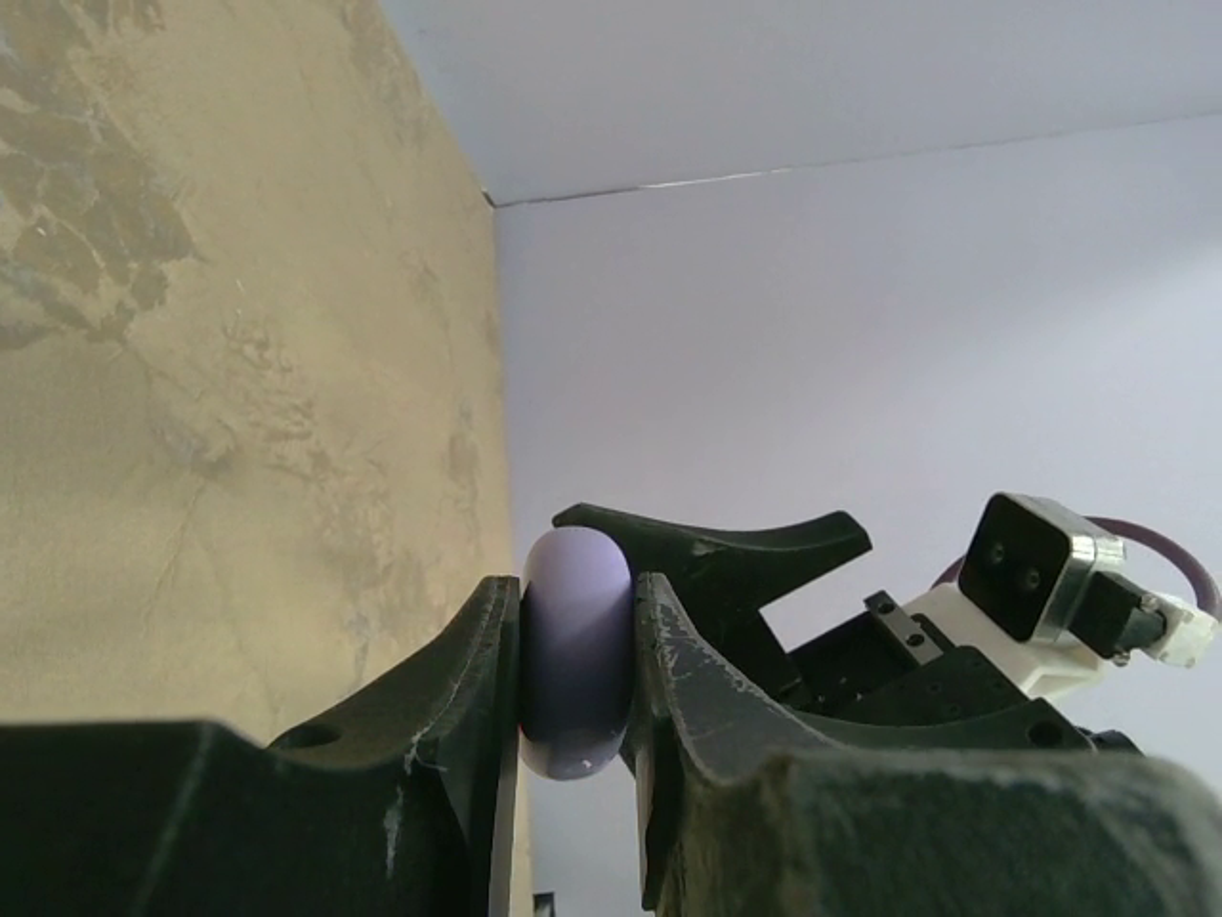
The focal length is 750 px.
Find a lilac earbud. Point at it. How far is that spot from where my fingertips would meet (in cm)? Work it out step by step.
Where the fingertips would meet: at (579, 590), depth: about 14.8 cm
Lilac earbud: at (579, 577), depth: about 13.5 cm
Ahead = object depth - fingertip depth = 13.5 - 14.8 = -1.3 cm
Right of the fingertips: about 0.1 cm
Down from the fingertips: about -0.4 cm
Total distance = sqrt(ahead^2 + right^2 + down^2) = sqrt((-1.3)^2 + 0.1^2 + (-0.4)^2) = 1.4 cm
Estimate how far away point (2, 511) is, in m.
0.194
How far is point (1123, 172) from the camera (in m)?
0.790
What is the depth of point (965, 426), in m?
0.759
